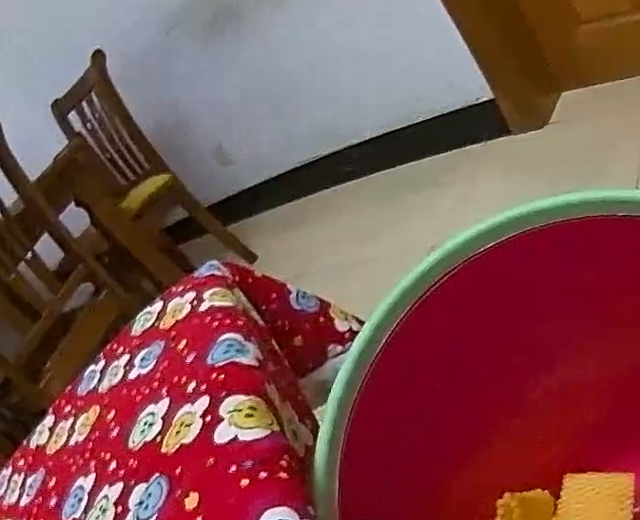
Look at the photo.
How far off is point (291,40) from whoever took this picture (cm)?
177.5

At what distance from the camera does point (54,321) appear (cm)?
133.0

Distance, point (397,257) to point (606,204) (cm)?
121.7

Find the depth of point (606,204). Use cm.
27.0

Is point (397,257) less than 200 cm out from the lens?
Yes

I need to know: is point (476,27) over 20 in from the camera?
Yes

